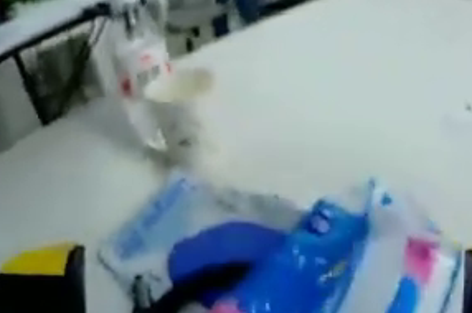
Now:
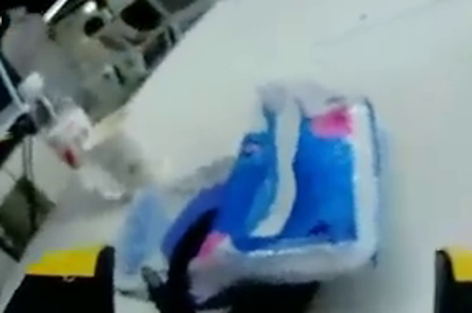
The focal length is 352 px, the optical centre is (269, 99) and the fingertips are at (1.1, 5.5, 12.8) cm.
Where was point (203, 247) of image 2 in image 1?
out of view
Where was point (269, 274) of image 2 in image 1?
out of view
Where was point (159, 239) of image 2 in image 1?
[170, 243]
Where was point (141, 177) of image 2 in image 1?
[188, 153]
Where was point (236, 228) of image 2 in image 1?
out of view
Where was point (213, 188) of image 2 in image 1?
[258, 227]
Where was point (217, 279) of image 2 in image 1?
out of view
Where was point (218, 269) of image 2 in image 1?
out of view
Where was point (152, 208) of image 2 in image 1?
[180, 199]
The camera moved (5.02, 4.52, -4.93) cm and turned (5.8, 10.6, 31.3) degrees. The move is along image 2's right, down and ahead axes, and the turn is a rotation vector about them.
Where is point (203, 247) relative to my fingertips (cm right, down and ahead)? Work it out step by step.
In image 1: out of view, so can't triangulate
Depth by eye ≈ 19.9 cm
Right of the camera ≈ -4.1 cm
Down from the camera ≈ 9.1 cm
From the fingertips = (right, down, depth) - fingertips = (-4.1, 9.1, 19.9) - (1.1, 5.5, 12.8) = (-5.2, 3.6, 7.1) cm
Between the fingers? no
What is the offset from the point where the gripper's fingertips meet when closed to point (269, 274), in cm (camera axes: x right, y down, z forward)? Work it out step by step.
In image 1: out of view, so can't triangulate
Depth by eye ≈ 14.3 cm
Right of the camera ≈ 0.0 cm
Down from the camera ≈ 7.8 cm
From the fingertips = (right, down, depth) - fingertips = (0.0, 7.8, 14.3) - (1.1, 5.5, 12.8) = (-1.1, 2.3, 1.5) cm
Between the fingers? no
